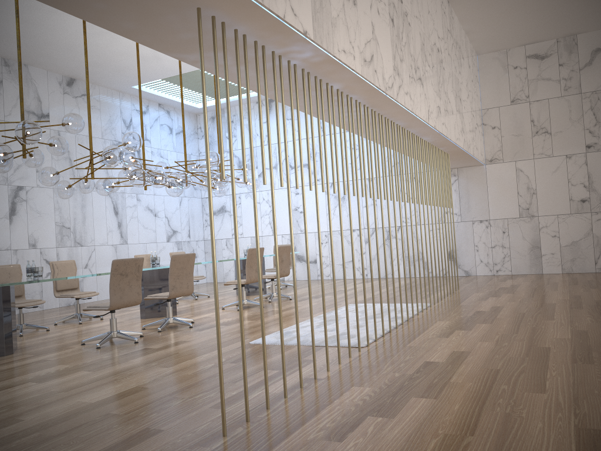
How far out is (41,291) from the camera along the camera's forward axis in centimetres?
1053

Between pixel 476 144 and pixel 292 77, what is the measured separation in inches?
281

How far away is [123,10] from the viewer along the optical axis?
10.1 ft

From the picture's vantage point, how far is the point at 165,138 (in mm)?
14153

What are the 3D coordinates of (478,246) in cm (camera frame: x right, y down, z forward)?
(405, 49, 1184)

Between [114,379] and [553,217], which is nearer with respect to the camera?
[114,379]

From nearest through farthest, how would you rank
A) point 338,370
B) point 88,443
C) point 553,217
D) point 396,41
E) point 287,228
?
point 88,443
point 338,370
point 396,41
point 553,217
point 287,228

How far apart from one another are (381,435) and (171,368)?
8.12ft

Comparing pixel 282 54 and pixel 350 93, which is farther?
pixel 350 93

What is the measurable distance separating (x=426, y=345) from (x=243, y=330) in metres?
2.43

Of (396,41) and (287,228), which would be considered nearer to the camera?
(396,41)

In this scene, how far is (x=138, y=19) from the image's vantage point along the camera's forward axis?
3210 mm

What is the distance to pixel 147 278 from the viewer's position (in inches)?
323

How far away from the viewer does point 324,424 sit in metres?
3.01

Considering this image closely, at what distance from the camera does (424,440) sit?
270 centimetres

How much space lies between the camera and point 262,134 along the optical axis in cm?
353

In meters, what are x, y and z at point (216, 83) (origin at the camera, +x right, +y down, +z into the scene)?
(-0.50, -0.85, 3.11)

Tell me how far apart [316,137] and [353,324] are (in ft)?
27.0

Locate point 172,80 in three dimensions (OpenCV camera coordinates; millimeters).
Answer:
(-3084, -3479, 12516)

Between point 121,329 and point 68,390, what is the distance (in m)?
3.13

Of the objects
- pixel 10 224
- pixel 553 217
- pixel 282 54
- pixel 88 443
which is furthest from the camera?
pixel 553 217

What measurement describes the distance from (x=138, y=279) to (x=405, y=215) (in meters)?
3.41

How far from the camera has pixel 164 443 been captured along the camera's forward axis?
289cm
